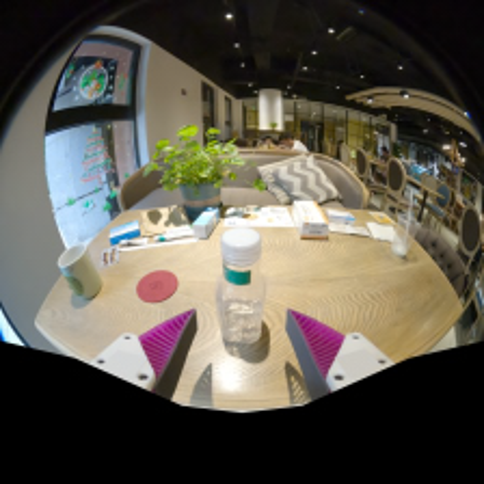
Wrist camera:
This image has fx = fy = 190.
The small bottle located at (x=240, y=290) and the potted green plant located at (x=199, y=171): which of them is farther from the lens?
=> the potted green plant
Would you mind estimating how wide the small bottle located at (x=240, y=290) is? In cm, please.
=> 5.1 centimeters
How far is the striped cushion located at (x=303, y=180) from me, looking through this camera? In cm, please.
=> 123.2 centimeters
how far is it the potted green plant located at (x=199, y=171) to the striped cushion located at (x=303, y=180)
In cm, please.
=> 95.1 centimeters
